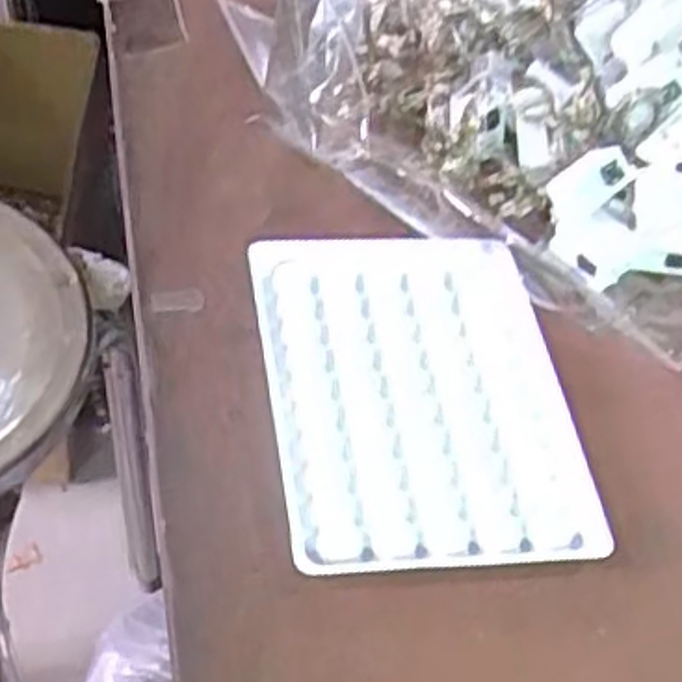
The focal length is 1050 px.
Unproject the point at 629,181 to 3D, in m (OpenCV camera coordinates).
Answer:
(0.100, -0.055, 0.379)

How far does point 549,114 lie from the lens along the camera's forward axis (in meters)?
0.40

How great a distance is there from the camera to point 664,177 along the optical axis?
38.0cm

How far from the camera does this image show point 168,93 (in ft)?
1.39

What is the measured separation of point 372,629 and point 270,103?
0.18 meters

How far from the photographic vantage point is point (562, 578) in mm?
304

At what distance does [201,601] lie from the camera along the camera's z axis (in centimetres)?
28.4

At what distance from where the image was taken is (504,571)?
0.30 m

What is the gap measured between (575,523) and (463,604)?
0.152 ft

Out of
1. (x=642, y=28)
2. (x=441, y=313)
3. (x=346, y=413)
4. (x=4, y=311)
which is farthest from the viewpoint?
(x=4, y=311)

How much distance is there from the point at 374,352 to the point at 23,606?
79.0 centimetres

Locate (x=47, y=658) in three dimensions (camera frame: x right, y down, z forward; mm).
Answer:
(-286, 309, 984)

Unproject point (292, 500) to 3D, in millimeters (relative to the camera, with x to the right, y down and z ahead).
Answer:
(-14, 47, 304)

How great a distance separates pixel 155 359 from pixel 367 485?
0.270ft

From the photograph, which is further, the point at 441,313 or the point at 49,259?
the point at 49,259

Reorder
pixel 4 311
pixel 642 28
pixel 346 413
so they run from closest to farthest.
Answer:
pixel 346 413 → pixel 642 28 → pixel 4 311

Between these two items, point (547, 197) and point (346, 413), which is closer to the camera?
point (346, 413)

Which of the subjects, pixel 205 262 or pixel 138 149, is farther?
pixel 138 149

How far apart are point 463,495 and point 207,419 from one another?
3.25 inches

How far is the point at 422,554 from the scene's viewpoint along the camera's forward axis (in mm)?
301

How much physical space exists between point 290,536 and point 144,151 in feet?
0.58

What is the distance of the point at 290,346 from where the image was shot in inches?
13.67

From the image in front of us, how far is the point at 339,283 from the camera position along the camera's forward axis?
0.37 metres
